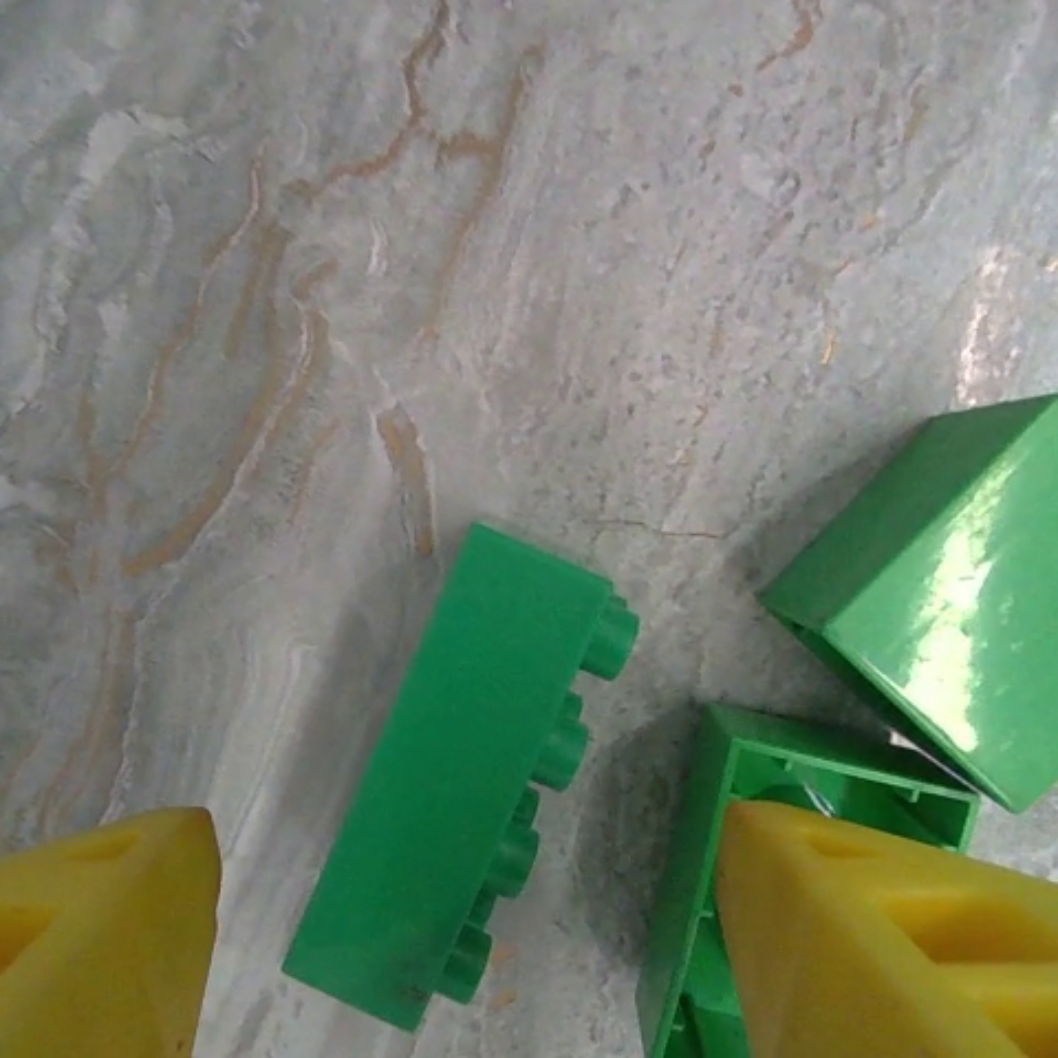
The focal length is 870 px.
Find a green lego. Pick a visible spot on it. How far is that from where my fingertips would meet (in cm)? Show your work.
Where the fingertips would meet: at (463, 855), depth ≈ 9.3 cm
Green lego: at (437, 838), depth ≈ 11.6 cm
Forward = object depth - fingertip depth = 11.6 - 9.3 = 2.3 cm
Right of the fingertips ≈ -0.3 cm
Down from the fingertips ≈ 0.7 cm
Straight-line distance = √(forward² + right² + down²) = √(2.3² + (-0.3)² + 0.7²) = 2.4 cm
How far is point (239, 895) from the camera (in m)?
0.144
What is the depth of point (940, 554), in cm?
9.9
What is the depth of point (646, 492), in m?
0.133
